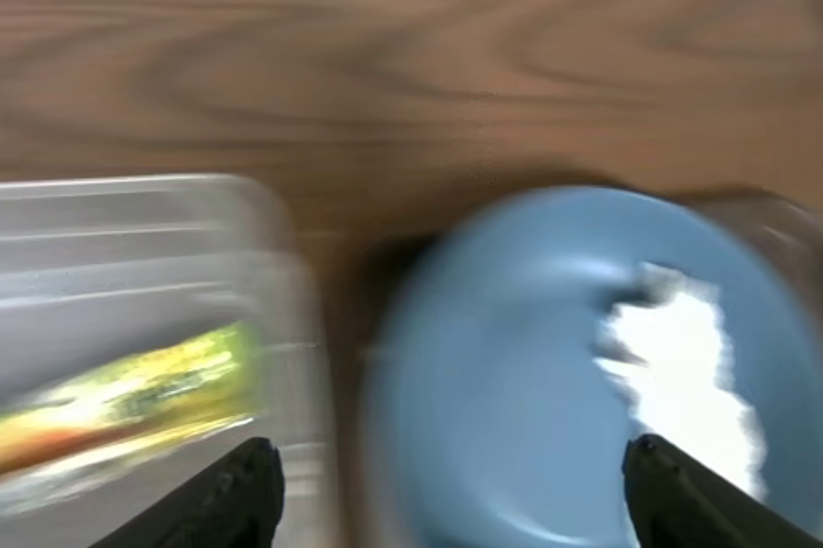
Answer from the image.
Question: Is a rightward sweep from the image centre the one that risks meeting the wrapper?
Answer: no

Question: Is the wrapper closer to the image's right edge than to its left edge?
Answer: no

